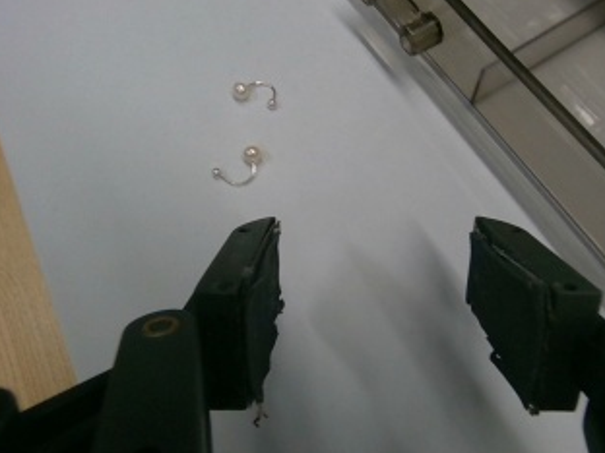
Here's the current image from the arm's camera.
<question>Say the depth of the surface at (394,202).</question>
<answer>5.1 in.</answer>
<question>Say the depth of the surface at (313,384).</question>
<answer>4.6 in.</answer>
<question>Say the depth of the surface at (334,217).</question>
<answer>5.2 in.</answer>
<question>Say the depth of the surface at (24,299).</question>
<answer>6.3 in.</answer>
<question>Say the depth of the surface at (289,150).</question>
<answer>5.6 in.</answer>
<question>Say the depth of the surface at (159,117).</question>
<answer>6.0 in.</answer>
